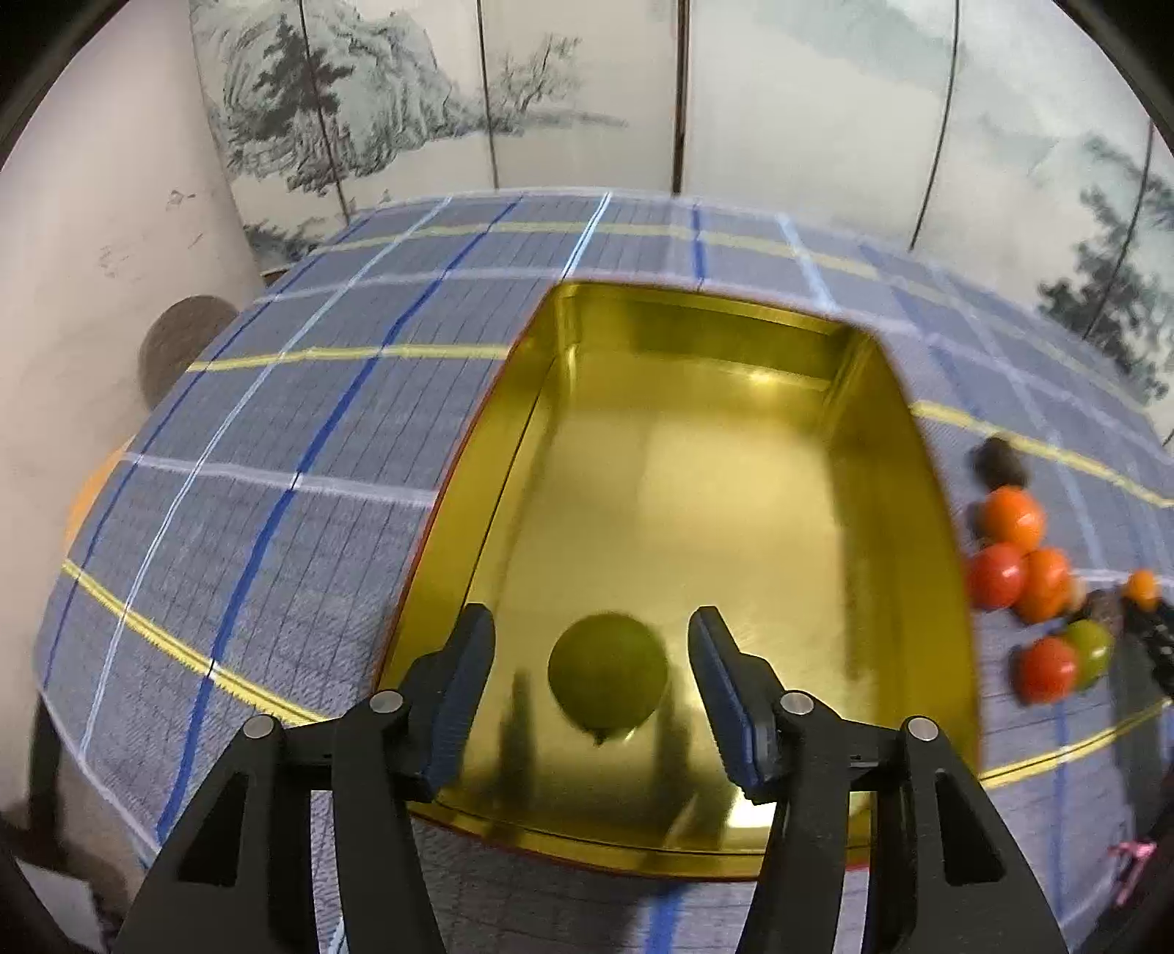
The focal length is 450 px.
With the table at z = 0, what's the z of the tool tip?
about 3 cm
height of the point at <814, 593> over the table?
about 0 cm
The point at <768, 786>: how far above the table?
about 8 cm
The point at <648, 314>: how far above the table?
about 3 cm
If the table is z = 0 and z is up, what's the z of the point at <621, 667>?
about 3 cm
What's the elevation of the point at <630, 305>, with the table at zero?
about 4 cm
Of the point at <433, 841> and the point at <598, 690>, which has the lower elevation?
the point at <433, 841>
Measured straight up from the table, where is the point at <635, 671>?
about 3 cm
